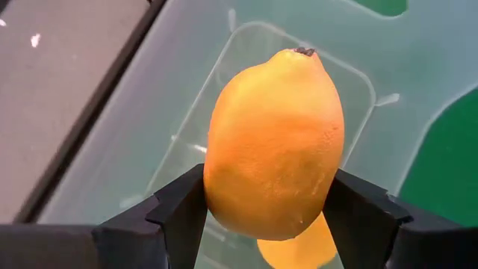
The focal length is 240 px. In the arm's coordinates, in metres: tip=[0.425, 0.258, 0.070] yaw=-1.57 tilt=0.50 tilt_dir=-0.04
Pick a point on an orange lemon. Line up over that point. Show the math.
Orange lemon: pixel (272, 142)
Spot straight below the gripper: (263, 179)
Offset right in the picture ~ -0.001 m
Offset up in the picture ~ 0.013 m
Picture right, in the arm's axes = (cos(yaw), sin(yaw)) = (cos(-1.57), sin(-1.57)) = (0.001, -1.000)
Picture up, in the arm's axes = (-sin(yaw), cos(yaw)) = (1.000, 0.001)
Move = offset right * picture right + offset up * picture up = -0.001 * (0.001, -1.000) + 0.013 * (1.000, 0.001) = (0.013, 0.001) m
New position = tip + move = (0.425, 0.258) + (0.013, 0.001) = (0.438, 0.259) m
Distance to move = sqrt(0.013**2 + 0.001**2) = 0.013 m
Lined up already (within 0.02 m)? 0.013 < 0.02, so yes
